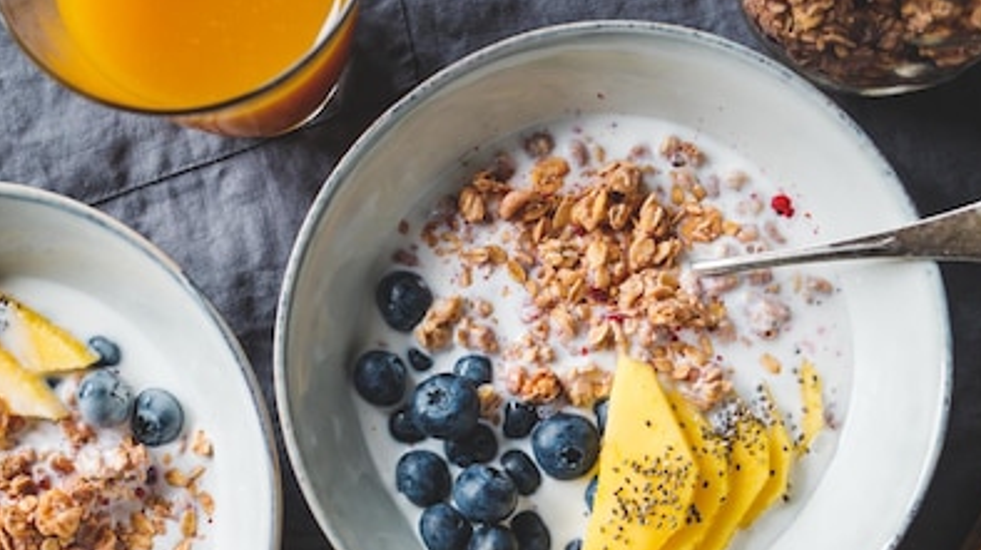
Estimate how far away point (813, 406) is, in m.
0.361
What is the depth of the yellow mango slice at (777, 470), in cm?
35.8
